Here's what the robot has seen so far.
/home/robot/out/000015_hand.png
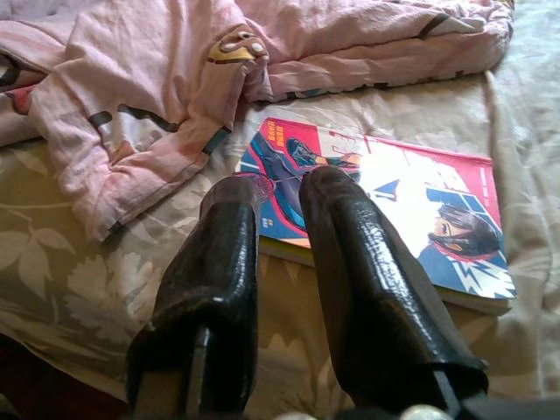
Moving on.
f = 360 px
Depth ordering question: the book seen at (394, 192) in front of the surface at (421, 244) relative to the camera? no
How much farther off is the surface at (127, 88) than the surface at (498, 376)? By about 101 millimeters.
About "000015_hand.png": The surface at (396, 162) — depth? Close to 304 millimeters.
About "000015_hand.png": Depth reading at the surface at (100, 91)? It's about 311 millimeters away.
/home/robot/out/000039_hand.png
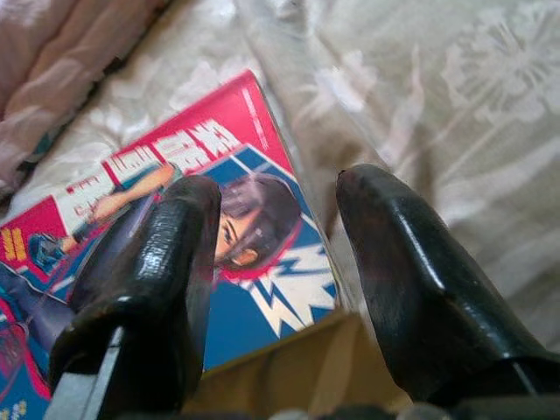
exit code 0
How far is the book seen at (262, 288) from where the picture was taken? 131 millimeters.
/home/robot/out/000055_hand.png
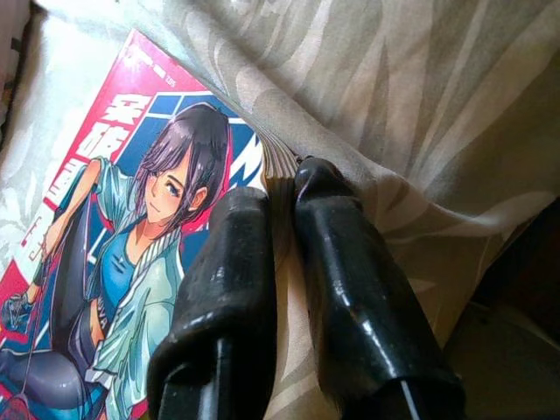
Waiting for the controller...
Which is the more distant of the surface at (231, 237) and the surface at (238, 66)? The surface at (238, 66) is further.
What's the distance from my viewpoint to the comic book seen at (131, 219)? Depth: 151 millimeters.
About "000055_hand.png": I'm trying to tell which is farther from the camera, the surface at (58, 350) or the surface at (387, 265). It would be the surface at (58, 350).
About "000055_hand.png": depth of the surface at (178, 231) Around 133 millimeters.
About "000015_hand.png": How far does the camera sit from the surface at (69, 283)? The camera is 278 millimeters from the surface at (69, 283).
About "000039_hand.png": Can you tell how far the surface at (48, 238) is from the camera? I'd estimate 209 millimeters.
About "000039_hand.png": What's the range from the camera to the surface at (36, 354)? About 170 millimeters from the camera.
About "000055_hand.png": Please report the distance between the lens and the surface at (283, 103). Around 141 millimeters.
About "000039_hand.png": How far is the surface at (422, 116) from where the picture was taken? It's roughly 153 millimeters from the lens.
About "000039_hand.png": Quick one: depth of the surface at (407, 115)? That's 156 millimeters.
